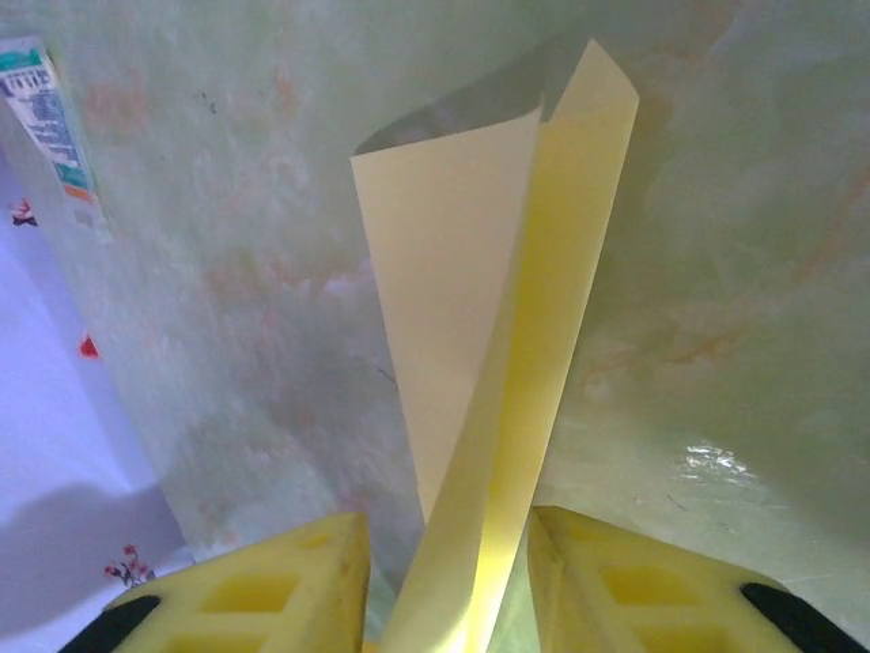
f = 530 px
Input: camera view, up or down, to get the fingers pointed at the paper near (484,218)
Output: up
Input: Robot self-check: advance 0.09 m in gripper direction; still short of the paper near (484,218)?
Output: no
